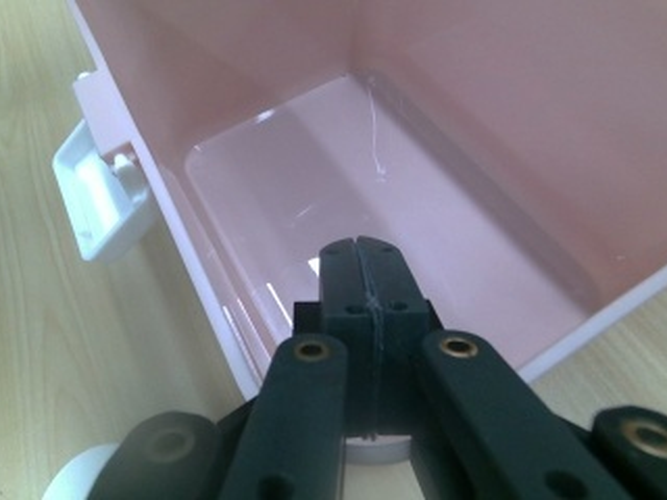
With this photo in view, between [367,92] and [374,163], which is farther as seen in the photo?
[367,92]

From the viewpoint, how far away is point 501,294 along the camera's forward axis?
216mm

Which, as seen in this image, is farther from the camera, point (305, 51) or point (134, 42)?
point (305, 51)

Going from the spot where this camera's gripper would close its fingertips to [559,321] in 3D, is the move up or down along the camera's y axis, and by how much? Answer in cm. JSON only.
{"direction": "down", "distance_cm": 2.6}

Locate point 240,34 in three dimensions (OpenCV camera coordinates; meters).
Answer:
(-0.049, -0.114, 0.237)

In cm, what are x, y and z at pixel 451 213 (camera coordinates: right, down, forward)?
(6.1, -1.9, 23.8)

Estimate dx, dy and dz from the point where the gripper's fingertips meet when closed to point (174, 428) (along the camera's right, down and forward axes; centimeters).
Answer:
(-2.5, 1.6, -5.6)

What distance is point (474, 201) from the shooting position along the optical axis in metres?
0.24

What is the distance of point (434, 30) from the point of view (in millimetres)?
247

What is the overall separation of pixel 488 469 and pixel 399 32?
0.877 ft

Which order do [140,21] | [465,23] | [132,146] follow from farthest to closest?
[465,23]
[140,21]
[132,146]

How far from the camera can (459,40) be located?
0.24m

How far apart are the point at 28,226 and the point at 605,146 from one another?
1.000 ft

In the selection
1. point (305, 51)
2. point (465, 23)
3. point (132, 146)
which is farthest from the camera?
point (305, 51)

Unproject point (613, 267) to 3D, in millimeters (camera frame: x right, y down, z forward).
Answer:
(129, 8, 213)

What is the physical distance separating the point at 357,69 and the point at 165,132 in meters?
0.13

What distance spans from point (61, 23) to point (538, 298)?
1.329 ft

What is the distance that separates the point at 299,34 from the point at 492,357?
23.6 centimetres

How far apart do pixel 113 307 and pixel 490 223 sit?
0.20 metres

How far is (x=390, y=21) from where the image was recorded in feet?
0.89

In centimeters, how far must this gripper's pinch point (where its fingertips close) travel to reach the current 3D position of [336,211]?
13.3

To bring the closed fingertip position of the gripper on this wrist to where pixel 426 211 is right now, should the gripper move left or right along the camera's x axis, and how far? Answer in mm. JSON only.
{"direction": "right", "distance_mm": 44}

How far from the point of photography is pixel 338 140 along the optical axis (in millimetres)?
267

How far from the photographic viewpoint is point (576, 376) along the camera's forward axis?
0.20m

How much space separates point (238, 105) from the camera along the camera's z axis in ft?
0.88

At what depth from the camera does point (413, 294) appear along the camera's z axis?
87mm
